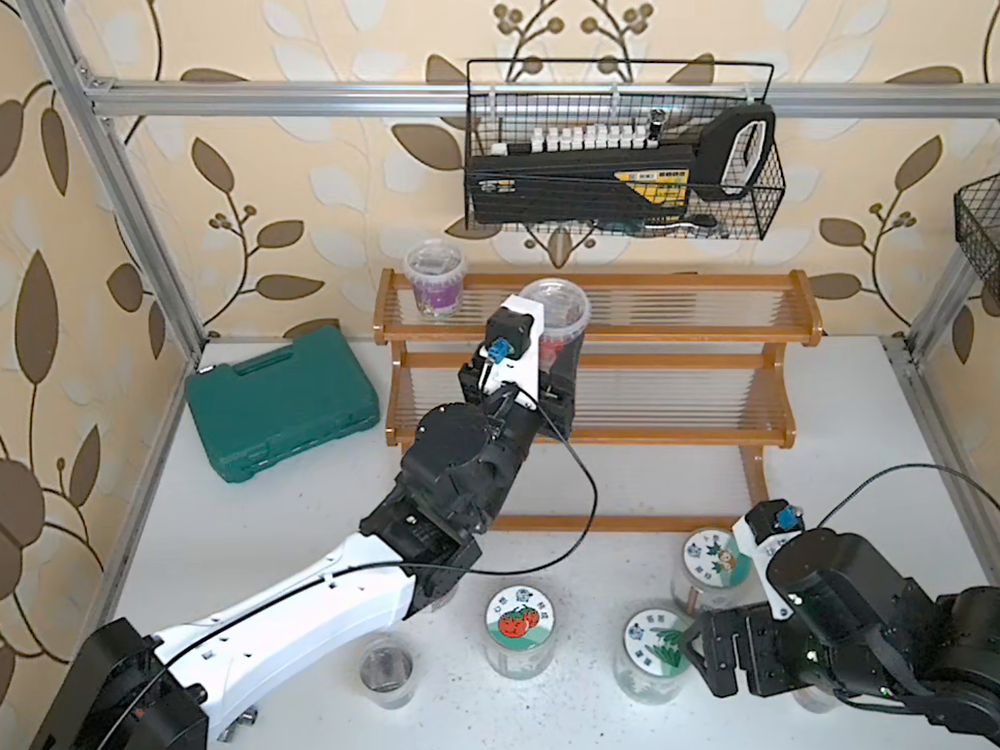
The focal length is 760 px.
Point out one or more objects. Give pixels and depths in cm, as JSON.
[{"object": "black saw handle", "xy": [724, 125], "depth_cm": 84.0}, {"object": "green plastic tool case", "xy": [262, 412], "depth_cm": 110.4}, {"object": "aluminium frame", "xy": [92, 107], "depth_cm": 93.7}]
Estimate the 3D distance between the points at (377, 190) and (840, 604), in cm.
81.1
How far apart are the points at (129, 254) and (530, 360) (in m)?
0.77
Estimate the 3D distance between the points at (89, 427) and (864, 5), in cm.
107.4
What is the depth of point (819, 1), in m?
0.86
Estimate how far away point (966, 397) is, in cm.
117.5
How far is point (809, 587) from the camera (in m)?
0.49
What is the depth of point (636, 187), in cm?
84.3
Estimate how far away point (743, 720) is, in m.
0.86
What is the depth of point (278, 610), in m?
0.50
